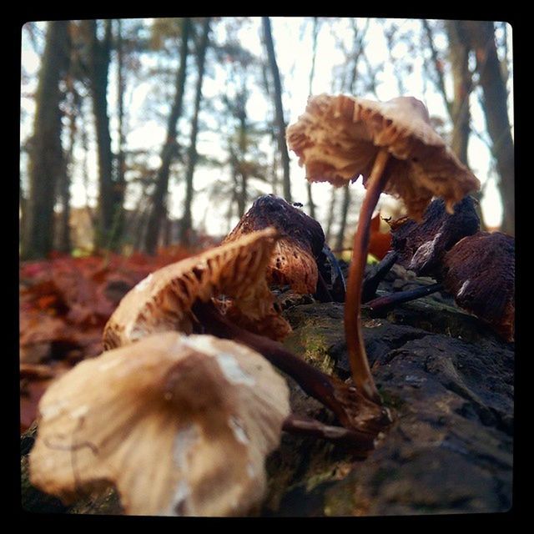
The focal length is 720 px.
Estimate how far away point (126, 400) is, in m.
0.15
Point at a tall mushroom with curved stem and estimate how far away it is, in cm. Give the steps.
Pixel: (382, 169)
Edge pixels: (372, 400), (377, 102)
Size in pixels = sqrt((377 - 372)**2 + (400 - 102)**2) = 298 px
Actual size ~ 7.4 cm
Depth = focal length * actual size / size in pixels = 720 * 7.4 / 298 = 17.9 cm
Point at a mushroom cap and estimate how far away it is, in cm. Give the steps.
Pixel: (164, 427)
Edge pixels: (37, 440), (287, 415)
Size in pixels = sqrt((287 - 37)**2 + (440 - 415)**2) = 251 px
Actual size ~ 5.1 cm
Depth = focal length * actual size / size in pixels = 720 * 5.1 / 251 = 14.6 cm
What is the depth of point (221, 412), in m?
0.15
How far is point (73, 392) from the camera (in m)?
0.15
